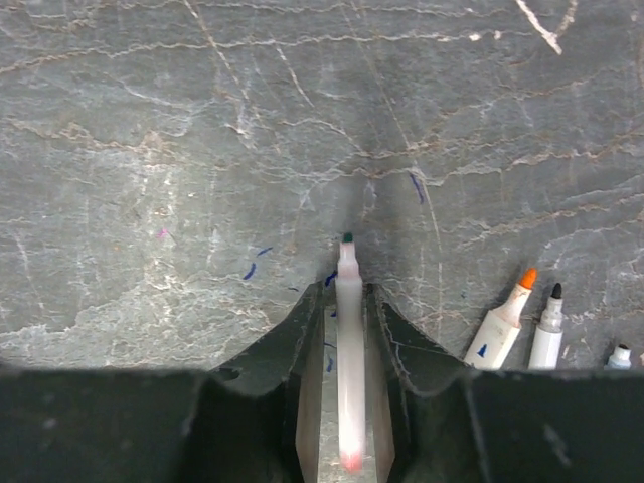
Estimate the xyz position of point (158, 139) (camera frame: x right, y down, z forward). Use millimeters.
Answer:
(-51, -32, 140)

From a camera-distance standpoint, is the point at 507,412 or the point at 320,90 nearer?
the point at 507,412

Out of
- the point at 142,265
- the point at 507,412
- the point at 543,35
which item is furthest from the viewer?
the point at 142,265

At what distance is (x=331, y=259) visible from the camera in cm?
15.0

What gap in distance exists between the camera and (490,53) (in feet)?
0.432

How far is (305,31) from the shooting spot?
0.429 feet

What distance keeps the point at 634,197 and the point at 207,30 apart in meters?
0.151

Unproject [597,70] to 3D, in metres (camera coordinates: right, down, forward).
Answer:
(0.088, -0.055, 0.133)

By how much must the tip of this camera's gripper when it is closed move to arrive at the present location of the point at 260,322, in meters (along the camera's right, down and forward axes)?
(-0.031, 0.012, 0.008)

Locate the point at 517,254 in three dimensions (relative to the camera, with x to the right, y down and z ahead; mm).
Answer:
(70, 4, 150)

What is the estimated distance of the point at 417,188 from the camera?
144 mm

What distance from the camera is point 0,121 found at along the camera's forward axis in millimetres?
139

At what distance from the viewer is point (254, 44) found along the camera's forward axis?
0.132m

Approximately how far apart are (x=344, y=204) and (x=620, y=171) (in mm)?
95

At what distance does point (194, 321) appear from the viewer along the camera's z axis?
15.7 centimetres

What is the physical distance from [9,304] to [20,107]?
0.219 feet

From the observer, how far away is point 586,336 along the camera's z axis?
0.520ft

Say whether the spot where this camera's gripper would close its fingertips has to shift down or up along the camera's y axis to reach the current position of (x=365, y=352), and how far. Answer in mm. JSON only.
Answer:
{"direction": "down", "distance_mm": 20}

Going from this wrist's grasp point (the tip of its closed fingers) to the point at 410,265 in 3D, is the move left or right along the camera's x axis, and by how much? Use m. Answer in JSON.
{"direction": "right", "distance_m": 0.022}

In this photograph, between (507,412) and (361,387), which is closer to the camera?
(507,412)

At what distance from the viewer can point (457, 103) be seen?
0.446 feet

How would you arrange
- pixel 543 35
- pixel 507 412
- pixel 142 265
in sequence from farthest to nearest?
pixel 142 265 → pixel 543 35 → pixel 507 412

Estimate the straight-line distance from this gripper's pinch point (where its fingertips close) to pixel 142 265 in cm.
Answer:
7.0

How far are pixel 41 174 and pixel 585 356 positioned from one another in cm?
20.2

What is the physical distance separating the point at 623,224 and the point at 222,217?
0.140m

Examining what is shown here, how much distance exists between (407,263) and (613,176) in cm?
7.7

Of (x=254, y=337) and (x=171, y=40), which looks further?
(x=254, y=337)
